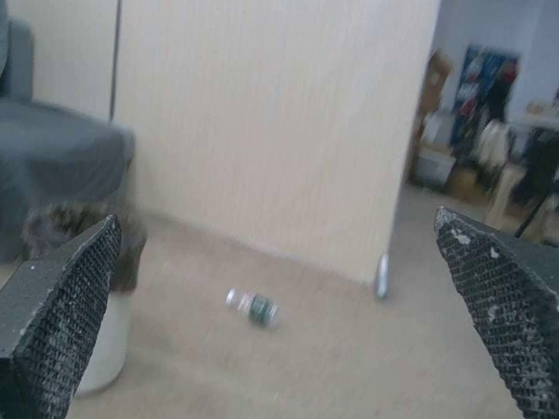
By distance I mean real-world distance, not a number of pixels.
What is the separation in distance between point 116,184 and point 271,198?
0.678 meters

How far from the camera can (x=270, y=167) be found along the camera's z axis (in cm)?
168.0

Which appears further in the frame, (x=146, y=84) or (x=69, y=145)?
(x=146, y=84)

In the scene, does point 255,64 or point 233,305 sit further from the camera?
point 255,64

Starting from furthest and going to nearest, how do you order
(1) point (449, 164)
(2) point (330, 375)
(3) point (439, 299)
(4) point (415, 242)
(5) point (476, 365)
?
1. (1) point (449, 164)
2. (4) point (415, 242)
3. (3) point (439, 299)
4. (5) point (476, 365)
5. (2) point (330, 375)

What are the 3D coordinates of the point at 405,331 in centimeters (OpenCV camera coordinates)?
(45.4, 33.5, 141.4)

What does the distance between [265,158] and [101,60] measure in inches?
32.72

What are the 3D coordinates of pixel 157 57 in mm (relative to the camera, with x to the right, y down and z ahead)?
(-543, -508, 1641)

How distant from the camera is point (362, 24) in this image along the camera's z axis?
5.046 ft

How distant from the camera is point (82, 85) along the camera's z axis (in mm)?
1698

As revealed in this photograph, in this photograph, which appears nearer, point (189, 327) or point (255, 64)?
point (189, 327)

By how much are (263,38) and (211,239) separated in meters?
0.686

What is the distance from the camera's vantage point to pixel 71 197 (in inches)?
49.60

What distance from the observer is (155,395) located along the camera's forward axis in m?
0.831

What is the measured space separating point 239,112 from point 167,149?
1.193 ft

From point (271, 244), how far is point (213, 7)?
2.677ft

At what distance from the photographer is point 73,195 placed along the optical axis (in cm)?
127.4

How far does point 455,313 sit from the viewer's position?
5.487ft

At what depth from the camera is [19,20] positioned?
166.9 centimetres

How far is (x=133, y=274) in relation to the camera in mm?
781

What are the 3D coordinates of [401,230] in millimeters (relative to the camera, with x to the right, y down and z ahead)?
(810, 107, 2632)

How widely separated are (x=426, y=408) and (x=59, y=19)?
1868mm

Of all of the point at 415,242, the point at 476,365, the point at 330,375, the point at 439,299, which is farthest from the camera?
the point at 415,242
